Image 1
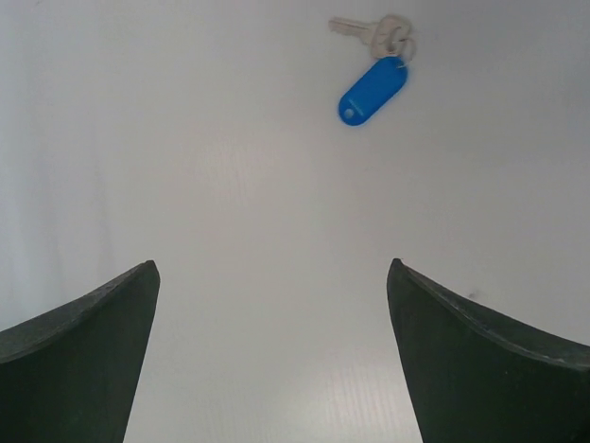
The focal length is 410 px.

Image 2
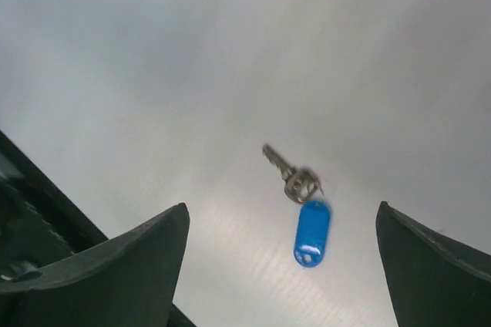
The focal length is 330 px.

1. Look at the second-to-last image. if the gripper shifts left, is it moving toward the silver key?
No
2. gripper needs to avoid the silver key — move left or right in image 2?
Left
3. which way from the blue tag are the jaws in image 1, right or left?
Left
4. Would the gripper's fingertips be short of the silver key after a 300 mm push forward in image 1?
No
